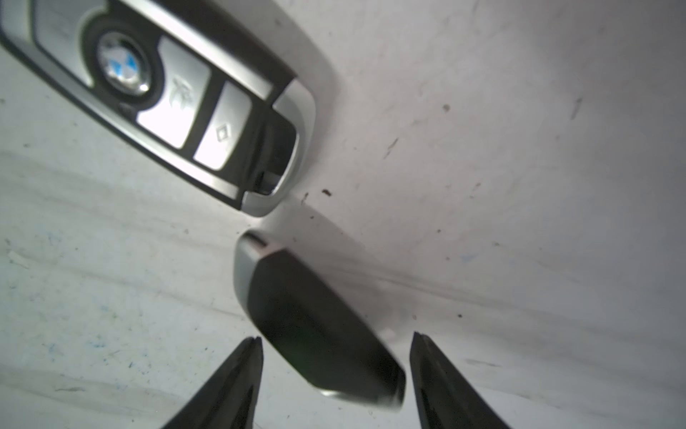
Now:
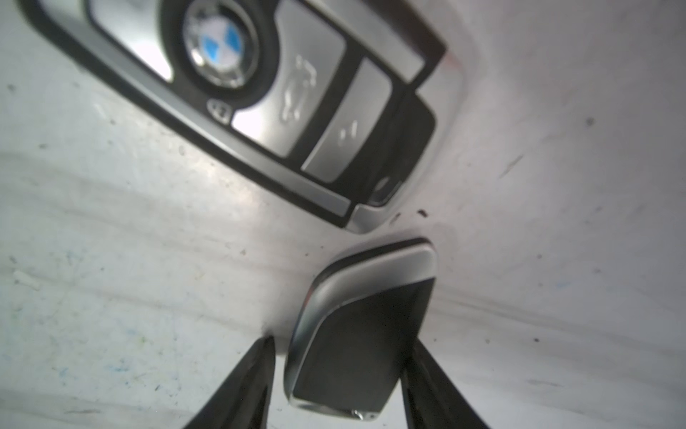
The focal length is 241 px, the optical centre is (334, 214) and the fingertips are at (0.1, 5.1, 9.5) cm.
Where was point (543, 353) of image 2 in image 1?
[471, 329]
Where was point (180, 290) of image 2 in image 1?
[140, 268]
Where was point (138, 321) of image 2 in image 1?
[109, 297]
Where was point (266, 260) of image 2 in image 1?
[205, 238]
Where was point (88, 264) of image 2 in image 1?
[65, 244]
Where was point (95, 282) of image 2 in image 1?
[72, 261]
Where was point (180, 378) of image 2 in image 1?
[149, 354]
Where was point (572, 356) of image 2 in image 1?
[498, 332]
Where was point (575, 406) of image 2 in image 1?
[520, 389]
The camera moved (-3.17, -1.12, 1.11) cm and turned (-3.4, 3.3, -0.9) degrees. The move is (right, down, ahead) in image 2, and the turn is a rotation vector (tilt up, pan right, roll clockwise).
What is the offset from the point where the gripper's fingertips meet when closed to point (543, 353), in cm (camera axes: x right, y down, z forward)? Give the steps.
In image 1: (471, 329)
Lens distortion: small
Corrected for the turn = (471, 329) rotated by (3.4, -3.3, 0.9) degrees = (448, 311)
Parallax in x = 448 − 543 = -95 px
Pixels from centre = 448 − 334 = 114 px
Depth = (focal length × move right − pixels from centre × move ahead) / parallax = (241 × (-3.17) − 114 × 1.11) / (-95) = (-763.97 − 126.54) / (-95) = -890.51 / (-95) = 9.4 cm
Right of the camera ≈ 8.2 cm
Down from the camera ≈ 5.0 cm
From the fingertips = (right, down, depth) − fingertips = (8.2, 5.0, 9.4) − (0.1, 5.1, 9.5) = (8.1, -0.1, -0.1) cm
Between the fingers? no
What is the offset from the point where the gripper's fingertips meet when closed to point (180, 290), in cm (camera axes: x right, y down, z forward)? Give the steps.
In image 1: (140, 268)
Lens distortion: small
Corrected for the turn = (140, 268) rotated by (3.4, -3.3, 0.9) degrees = (118, 252)
Parallax in x = 118 − 180 = -62 px
Pixels from centre = 118 − 334 = -216 px
Depth = (focal length × move right − pixels from centre × move ahead) / parallax = (241 × (-3.17) − (-216) × 1.11) / (-62) = (-763.97 − (-239.76)) / (-62) = -524.21 / (-62) = 8.5 cm
Right of the camera ≈ -5.4 cm
Down from the camera ≈ 2.5 cm
From the fingertips = (right, down, depth) − fingertips = (-5.4, 2.5, 8.5) − (0.1, 5.1, 9.5) = (-5.5, -2.6, -1.0) cm
Between the fingers? no
